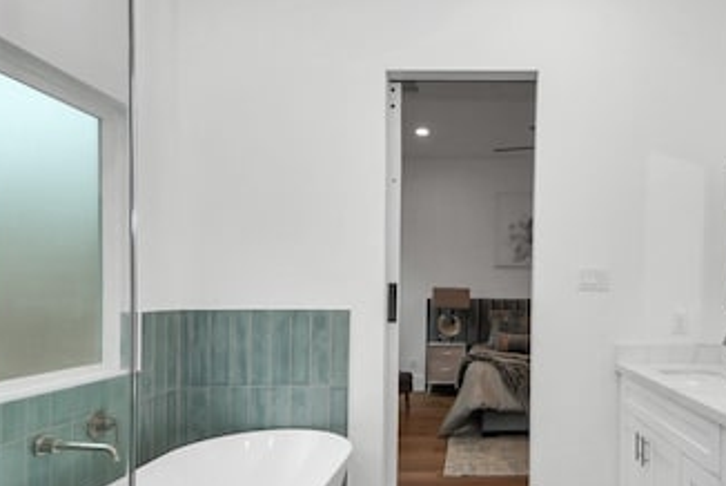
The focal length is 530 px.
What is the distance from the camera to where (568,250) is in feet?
7.91

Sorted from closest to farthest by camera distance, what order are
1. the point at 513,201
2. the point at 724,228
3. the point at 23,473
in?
the point at 23,473, the point at 724,228, the point at 513,201

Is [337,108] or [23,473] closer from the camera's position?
[23,473]

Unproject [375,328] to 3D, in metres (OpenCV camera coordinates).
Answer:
(0.09, 0.42, 2.57)

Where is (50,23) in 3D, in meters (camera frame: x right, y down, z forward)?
(-0.51, -0.37, 1.10)

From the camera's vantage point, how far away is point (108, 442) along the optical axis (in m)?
1.08

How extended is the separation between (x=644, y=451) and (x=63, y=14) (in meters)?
2.25

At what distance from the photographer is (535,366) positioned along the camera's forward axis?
2412mm

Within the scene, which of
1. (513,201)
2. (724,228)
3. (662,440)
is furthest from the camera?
(513,201)

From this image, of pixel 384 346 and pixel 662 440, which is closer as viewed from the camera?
pixel 662 440

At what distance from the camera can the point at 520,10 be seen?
255cm

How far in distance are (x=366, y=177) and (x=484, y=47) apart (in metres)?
0.84

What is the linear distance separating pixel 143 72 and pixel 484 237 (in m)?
4.56

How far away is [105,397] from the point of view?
43.3 inches

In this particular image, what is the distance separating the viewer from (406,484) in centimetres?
304

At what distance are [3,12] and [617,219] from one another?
2.28 m

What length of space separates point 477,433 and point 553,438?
1.70m

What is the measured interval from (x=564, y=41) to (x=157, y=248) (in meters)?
2.11

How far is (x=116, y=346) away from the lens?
1.12 meters

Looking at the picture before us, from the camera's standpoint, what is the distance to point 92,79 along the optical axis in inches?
44.4

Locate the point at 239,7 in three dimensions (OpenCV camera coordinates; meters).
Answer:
(-0.52, -1.09, 2.82)

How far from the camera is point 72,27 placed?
113cm

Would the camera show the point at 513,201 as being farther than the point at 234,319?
Yes
